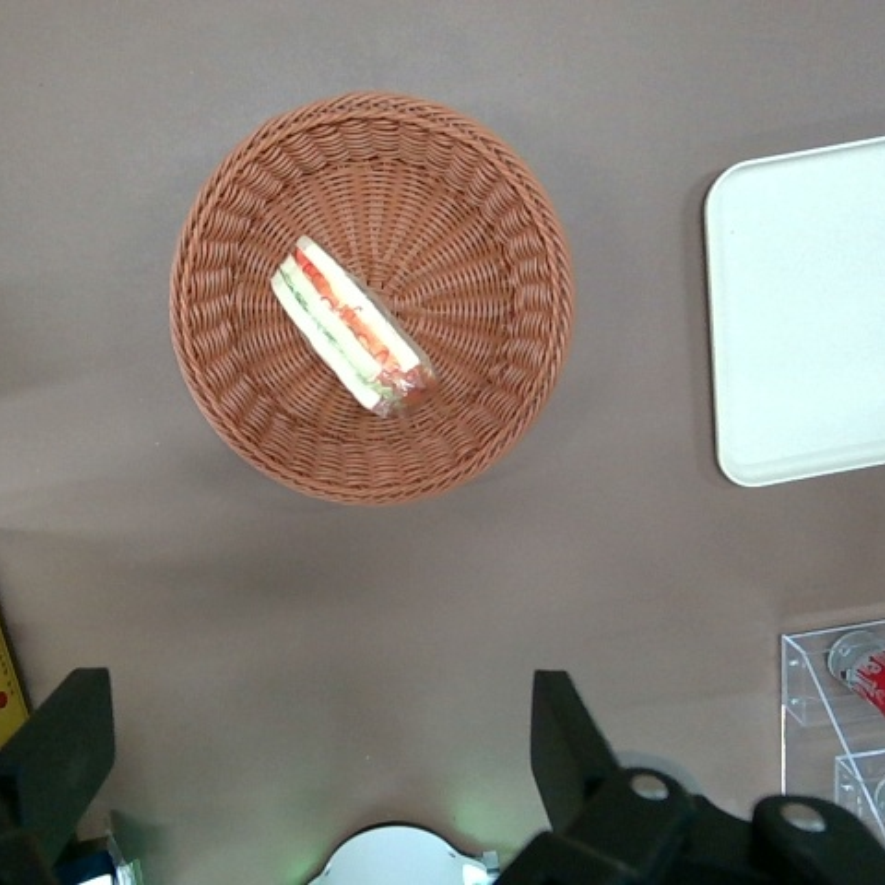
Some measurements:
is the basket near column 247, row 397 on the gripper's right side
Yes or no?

no

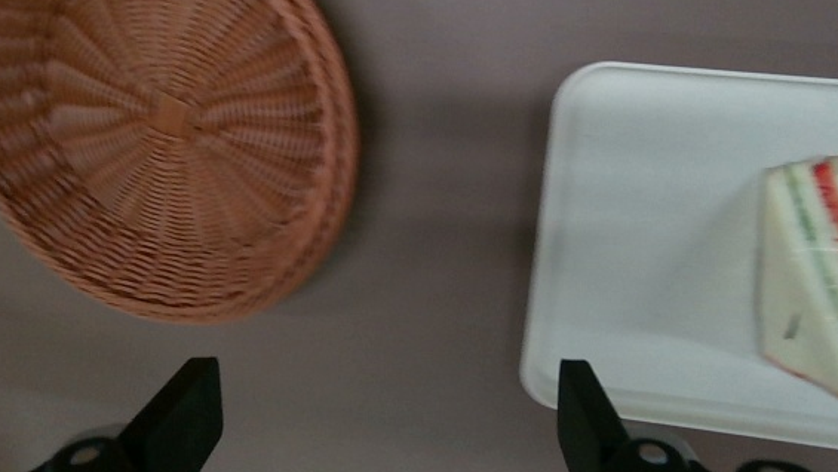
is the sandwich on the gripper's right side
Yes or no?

yes

